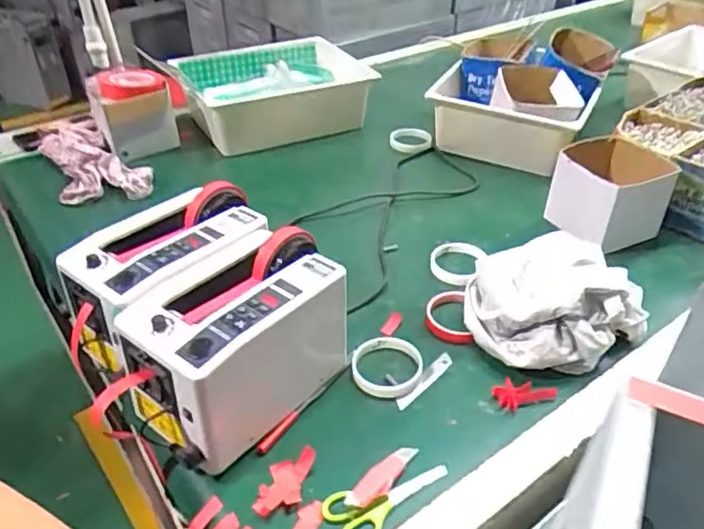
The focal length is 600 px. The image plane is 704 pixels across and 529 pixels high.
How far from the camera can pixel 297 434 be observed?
64.1cm

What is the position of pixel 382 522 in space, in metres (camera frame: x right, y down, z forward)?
(0.028, 0.242, 0.566)

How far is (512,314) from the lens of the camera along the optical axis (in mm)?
712

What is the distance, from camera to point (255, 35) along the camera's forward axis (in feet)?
6.902

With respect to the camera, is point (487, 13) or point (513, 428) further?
point (487, 13)

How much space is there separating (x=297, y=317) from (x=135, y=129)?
731 millimetres

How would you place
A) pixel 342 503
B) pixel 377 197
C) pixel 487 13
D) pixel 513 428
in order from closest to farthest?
pixel 342 503 → pixel 513 428 → pixel 377 197 → pixel 487 13

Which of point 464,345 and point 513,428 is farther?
point 464,345

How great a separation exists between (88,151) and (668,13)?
1.612m

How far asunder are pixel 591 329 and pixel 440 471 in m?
0.246

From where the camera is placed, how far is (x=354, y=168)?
117.4 centimetres

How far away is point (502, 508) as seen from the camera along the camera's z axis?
57.8 cm

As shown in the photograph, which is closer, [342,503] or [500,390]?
[342,503]

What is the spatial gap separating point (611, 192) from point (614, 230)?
0.263ft

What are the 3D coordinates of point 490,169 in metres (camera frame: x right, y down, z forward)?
(0.259, -0.179, 1.131)

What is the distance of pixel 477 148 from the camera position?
3.749 ft

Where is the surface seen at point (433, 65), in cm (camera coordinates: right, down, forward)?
(20.2, -49.3, 149.8)

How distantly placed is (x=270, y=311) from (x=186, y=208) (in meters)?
0.237

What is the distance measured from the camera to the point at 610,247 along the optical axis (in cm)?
93.8

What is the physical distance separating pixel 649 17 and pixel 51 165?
1617mm

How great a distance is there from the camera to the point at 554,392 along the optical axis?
0.676m

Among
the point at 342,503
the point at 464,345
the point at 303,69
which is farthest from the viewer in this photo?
the point at 303,69

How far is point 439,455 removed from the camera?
628 mm
